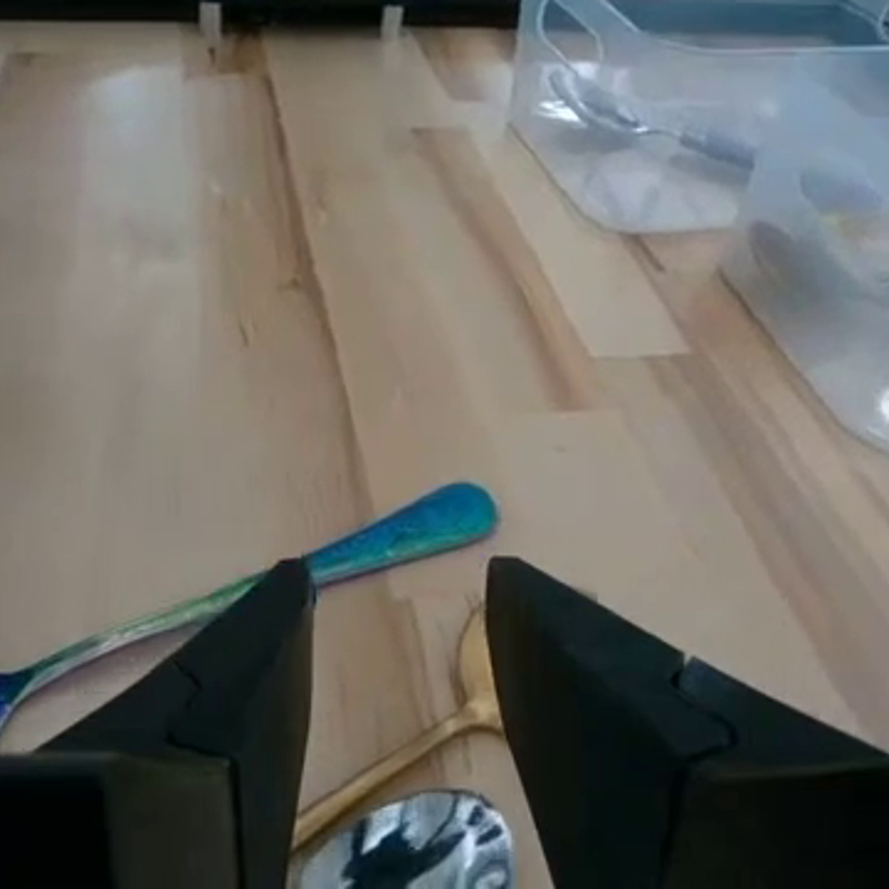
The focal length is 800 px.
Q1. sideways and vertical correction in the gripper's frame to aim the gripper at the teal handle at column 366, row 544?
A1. 0.2 centimetres left, 4.9 centimetres down

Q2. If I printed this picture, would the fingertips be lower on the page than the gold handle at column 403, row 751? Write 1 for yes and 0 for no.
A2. 0

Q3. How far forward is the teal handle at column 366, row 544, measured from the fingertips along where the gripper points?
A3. 10.7 centimetres

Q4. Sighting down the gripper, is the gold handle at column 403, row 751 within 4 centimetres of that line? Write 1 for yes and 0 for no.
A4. 0

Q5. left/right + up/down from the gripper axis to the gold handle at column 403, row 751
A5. 0.5 centimetres right, 7.9 centimetres down

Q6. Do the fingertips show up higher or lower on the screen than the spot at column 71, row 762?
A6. higher

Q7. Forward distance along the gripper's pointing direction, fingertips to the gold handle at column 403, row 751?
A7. 5.8 centimetres

